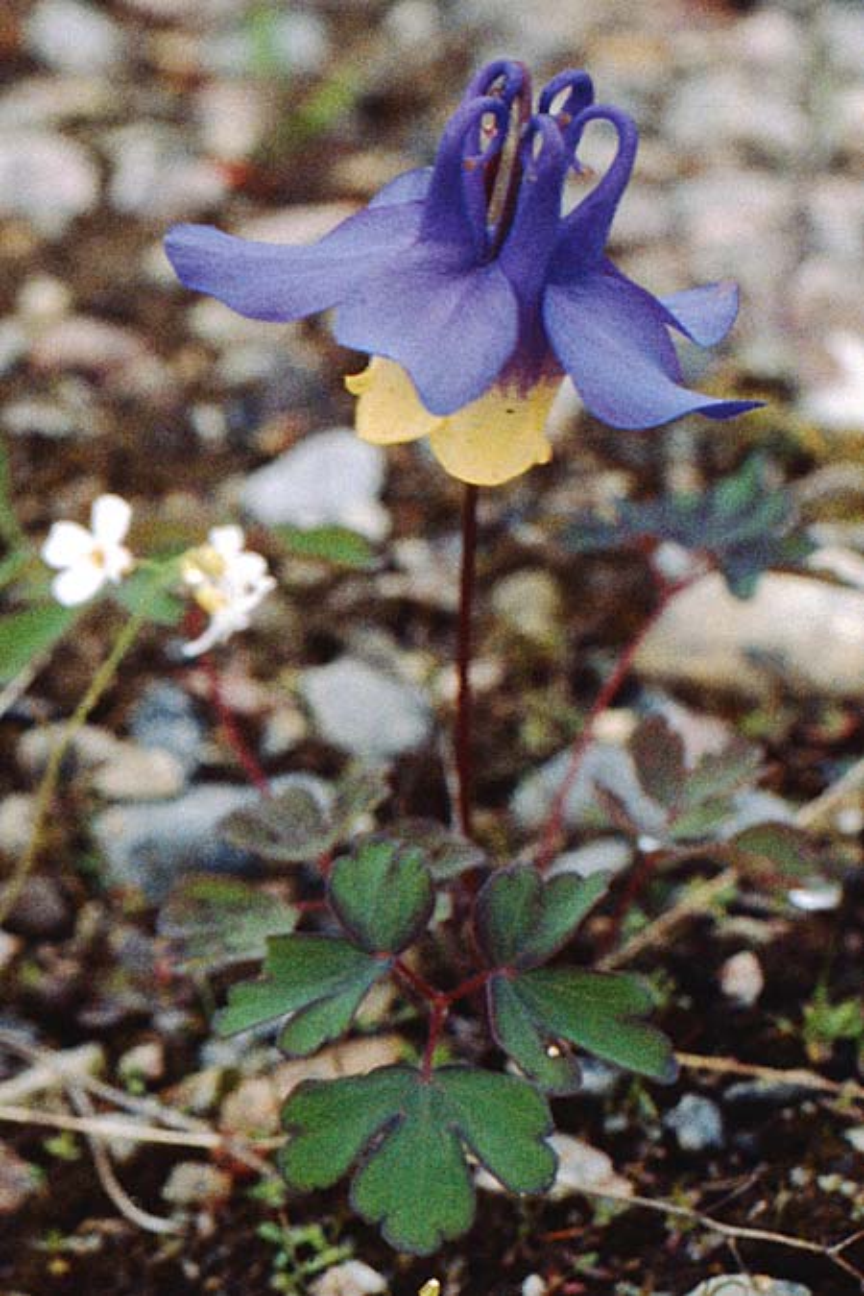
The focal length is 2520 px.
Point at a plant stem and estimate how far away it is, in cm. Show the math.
Location: (463, 659)
Endpoints: (463, 832), (467, 486)
Span in the image = √((467 − 463)² + (832 − 486)²) = 346 px
Physical span ≈ 2.7 cm
Distance = focal length × physical span ÷ span in the image = 2520 × 2.7 ÷ 346 = 19.7 cm
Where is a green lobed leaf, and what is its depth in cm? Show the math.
Location: (417, 1145)
Endpoints: (285, 1147), (548, 1145)
Span in the image = √((548 − 285)² + (1147 − 1145)²) = 263 px
Physical span ≈ 1.8 cm
Distance = focal length × physical span ÷ span in the image = 2520 × 1.8 ÷ 263 = 17.2 cm
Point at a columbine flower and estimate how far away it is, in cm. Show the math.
Location: (484, 287)
Endpoints: (168, 252), (732, 315)
Span in the image = √((732 − 168)² + (315 − 252)²) = 568 px
Physical span ≈ 3.8 cm
Distance = focal length × physical span ÷ span in the image = 2520 × 3.8 ÷ 568 = 16.9 cm
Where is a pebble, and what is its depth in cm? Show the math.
Location: (169, 838)
Endpoints: (104, 859), (254, 799)
Span in the image = √((254 − 104)² + (859 − 799)²) = 162 px
Physical span ≈ 1.4 cm
Distance = focal length × physical span ÷ span in the image = 2520 × 1.4 ÷ 162 = 21.8 cm
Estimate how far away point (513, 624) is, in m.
0.25
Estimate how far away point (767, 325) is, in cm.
29.5
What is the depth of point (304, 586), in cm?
25.7
